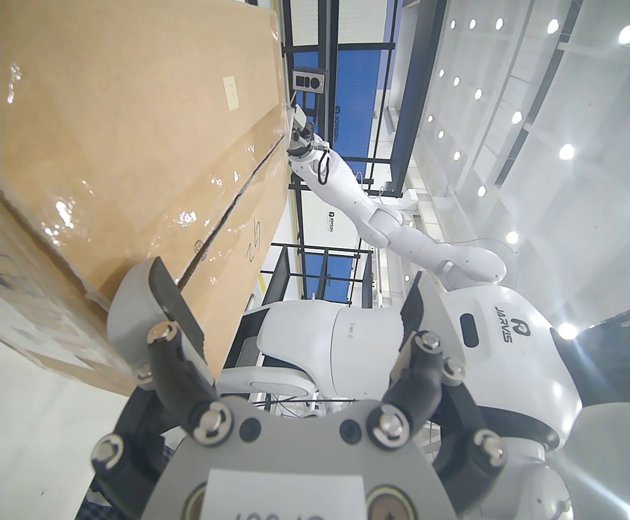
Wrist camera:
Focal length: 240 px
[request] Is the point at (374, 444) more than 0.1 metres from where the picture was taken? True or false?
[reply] False.
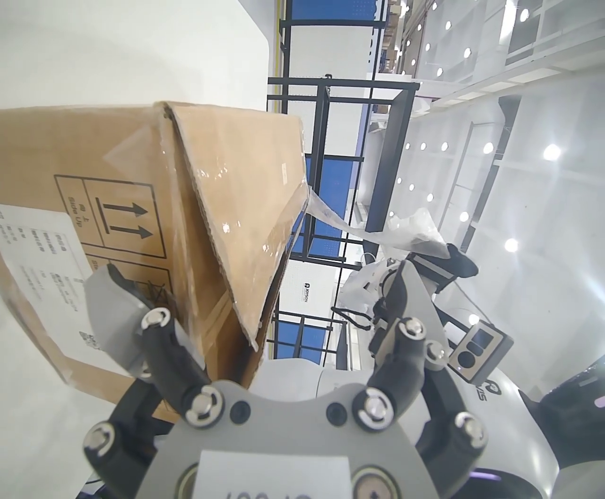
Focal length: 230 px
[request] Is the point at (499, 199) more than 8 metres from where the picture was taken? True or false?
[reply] False.
